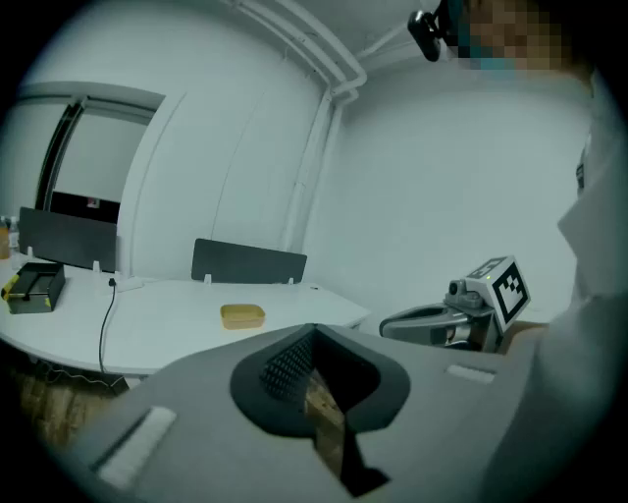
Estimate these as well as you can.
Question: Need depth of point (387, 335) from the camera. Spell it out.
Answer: sixteen centimetres

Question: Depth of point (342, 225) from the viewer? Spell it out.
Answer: one hundred twenty-four centimetres

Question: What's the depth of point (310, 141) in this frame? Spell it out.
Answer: one hundred nine centimetres

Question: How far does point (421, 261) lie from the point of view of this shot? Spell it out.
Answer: eighty-five centimetres

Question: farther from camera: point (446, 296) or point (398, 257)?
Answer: point (398, 257)

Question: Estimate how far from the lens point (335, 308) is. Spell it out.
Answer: eighty-nine centimetres

